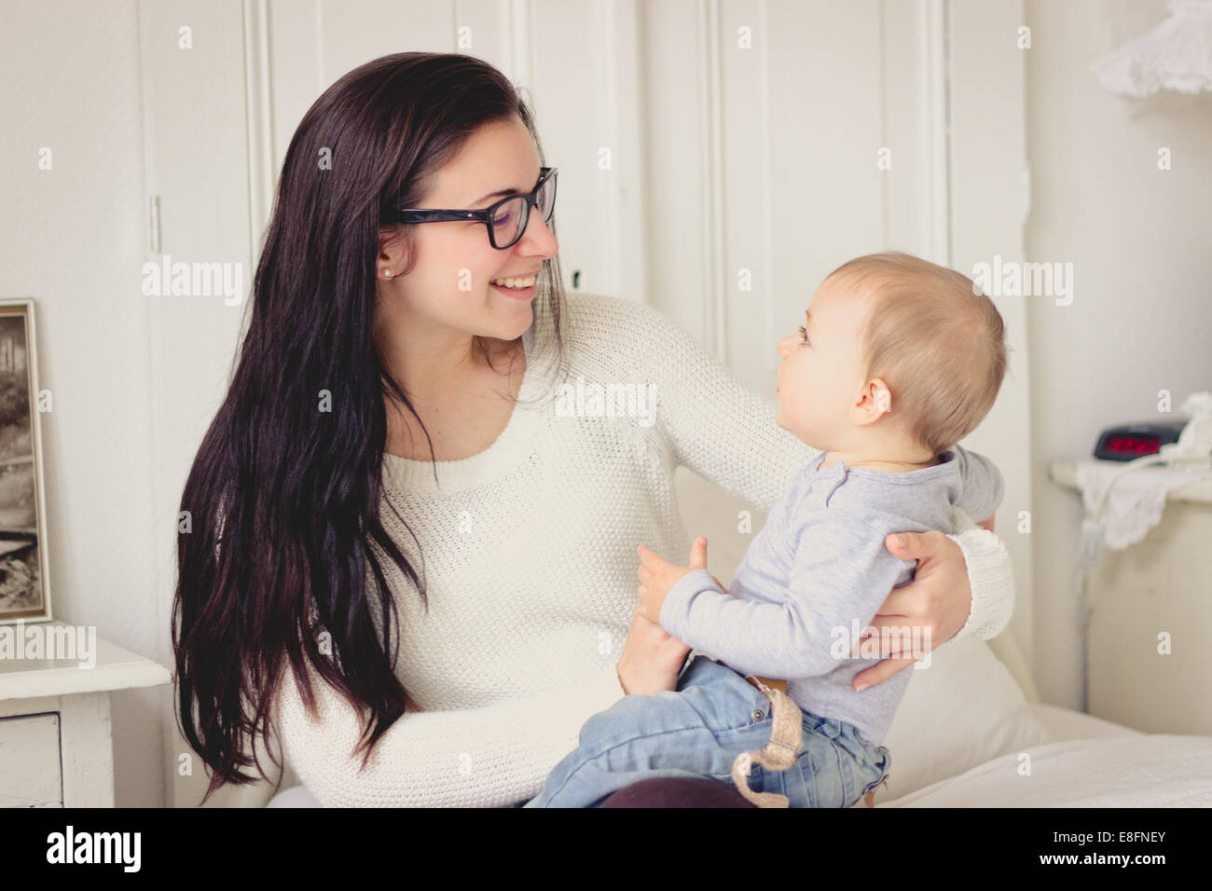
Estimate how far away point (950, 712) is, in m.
1.602
